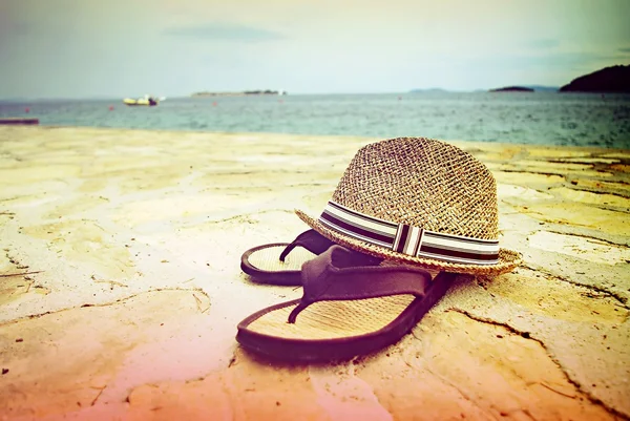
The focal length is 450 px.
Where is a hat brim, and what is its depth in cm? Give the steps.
Location: (408, 259)
Edges: (297, 215), (511, 270)
Apparent size = sqrt((511 - 297)^2 + (270 - 215)^2) = 221 px
Actual size: about 24.0 cm
Distance from the camera = focal length * actual size / apparent size = 450 * 24.0 / 221 = 48.9 cm
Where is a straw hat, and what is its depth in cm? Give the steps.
Location: (417, 209)
Edges: (295, 211), (520, 255)
Apparent size = sqrt((520 - 295)^2 + (255 - 211)^2) = 229 px
Actual size: about 25.1 cm
Distance from the camera = focal length * actual size / apparent size = 450 * 25.1 / 229 = 49.3 cm
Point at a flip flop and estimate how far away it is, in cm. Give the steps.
Location: (343, 310)
Edges: (236, 339), (453, 278)
Apparent size = sqrt((453 - 236)^2 + (339 - 278)^2) = 225 px
Actual size: about 21.5 cm
Distance from the camera = focal length * actual size / apparent size = 450 * 21.5 / 225 = 43.0 cm
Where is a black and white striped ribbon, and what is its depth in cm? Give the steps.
Location: (410, 238)
Edges: (319, 217), (498, 259)
Apparent size = sqrt((498 - 319)^2 + (259 - 217)^2) = 184 px
Actual size: about 19.3 cm
Distance from the camera = focal length * actual size / apparent size = 450 * 19.3 / 184 = 47.2 cm
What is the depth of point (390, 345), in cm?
42.2
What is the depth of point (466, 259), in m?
0.476
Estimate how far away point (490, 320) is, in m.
0.462
